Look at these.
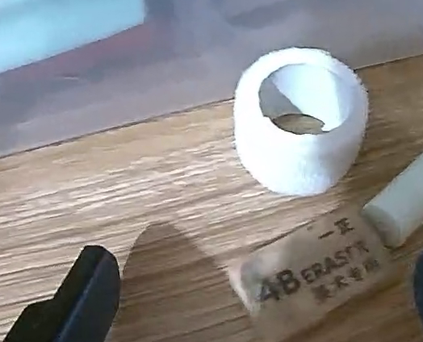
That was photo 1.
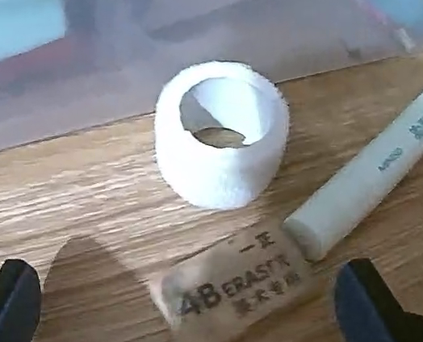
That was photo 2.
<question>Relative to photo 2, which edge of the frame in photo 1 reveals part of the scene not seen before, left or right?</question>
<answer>Left.</answer>
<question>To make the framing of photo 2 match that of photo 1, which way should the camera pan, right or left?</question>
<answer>Left.</answer>
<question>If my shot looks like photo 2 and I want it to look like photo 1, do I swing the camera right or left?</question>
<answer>Left.</answer>
